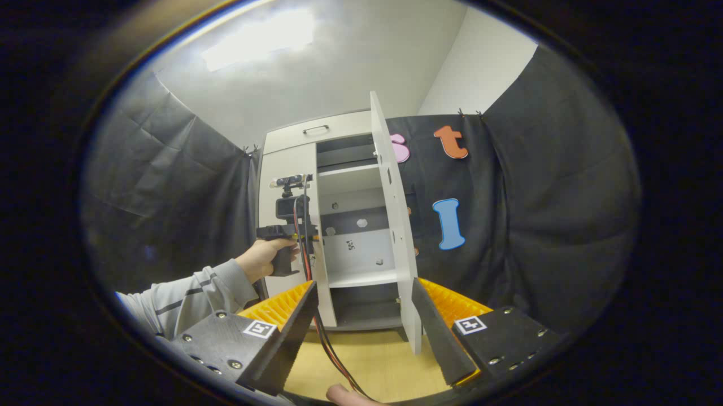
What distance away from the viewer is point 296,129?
0.694 m

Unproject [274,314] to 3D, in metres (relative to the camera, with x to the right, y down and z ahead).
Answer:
(-0.056, 0.077, 0.085)

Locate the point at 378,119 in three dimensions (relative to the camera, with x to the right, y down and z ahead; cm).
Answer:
(3.9, -24.4, 39.0)

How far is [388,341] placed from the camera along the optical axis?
0.491 meters

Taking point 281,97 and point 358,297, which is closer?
point 358,297

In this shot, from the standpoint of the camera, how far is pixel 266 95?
5.535 ft

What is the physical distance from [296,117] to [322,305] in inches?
110.59

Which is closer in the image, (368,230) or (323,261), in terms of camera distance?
(323,261)

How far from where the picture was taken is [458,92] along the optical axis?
4.113 ft

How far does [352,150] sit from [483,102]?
120.3cm

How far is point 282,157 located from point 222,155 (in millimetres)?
619

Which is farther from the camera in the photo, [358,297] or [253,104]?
[253,104]

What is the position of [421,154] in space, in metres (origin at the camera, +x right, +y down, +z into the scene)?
(0.349, -0.358, 0.998)

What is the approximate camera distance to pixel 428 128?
40.79 inches

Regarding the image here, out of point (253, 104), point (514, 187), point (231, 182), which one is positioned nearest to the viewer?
point (514, 187)

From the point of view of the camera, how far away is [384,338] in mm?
517

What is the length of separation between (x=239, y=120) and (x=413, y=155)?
2.639 metres

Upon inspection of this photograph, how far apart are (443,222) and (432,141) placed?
569 mm

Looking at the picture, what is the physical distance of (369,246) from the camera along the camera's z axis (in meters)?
0.857

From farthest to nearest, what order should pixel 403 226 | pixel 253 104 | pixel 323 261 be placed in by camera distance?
pixel 253 104
pixel 323 261
pixel 403 226

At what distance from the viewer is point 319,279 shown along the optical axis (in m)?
0.526

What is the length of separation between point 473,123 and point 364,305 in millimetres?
1432

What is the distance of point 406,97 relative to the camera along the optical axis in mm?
2262
